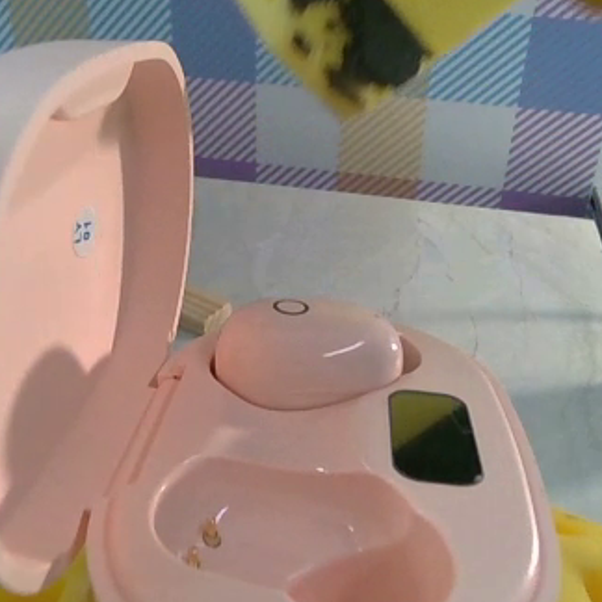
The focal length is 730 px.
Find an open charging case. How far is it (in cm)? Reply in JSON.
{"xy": [482, 560], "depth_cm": 5.8}
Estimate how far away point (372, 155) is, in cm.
76.7
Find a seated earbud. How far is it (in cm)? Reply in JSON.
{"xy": [305, 352], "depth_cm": 7.9}
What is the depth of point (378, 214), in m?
0.67
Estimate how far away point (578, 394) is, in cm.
46.9
